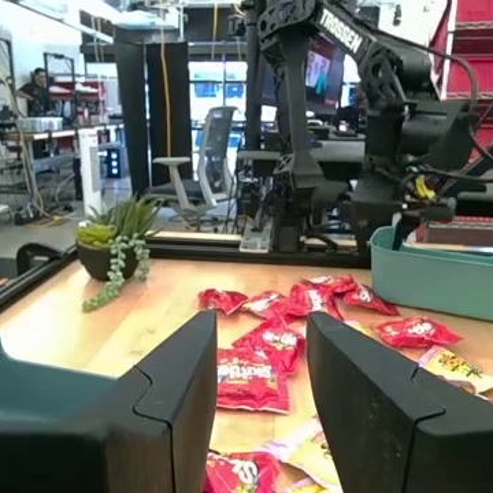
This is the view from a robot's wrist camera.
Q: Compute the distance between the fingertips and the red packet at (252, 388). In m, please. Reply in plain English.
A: 0.298m.
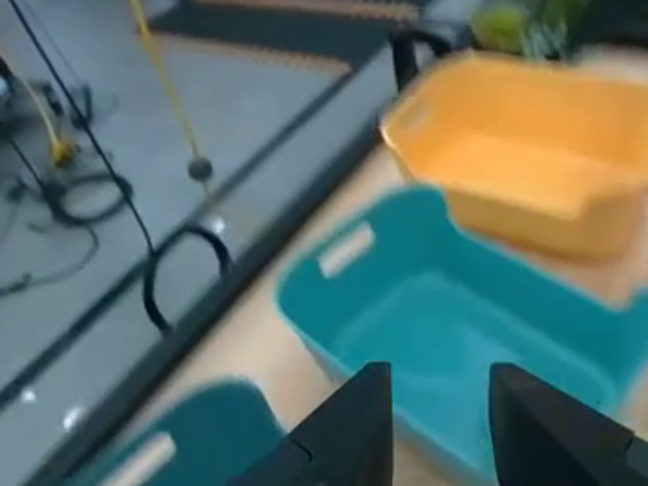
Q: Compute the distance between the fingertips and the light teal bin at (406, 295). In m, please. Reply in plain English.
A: 0.331m.
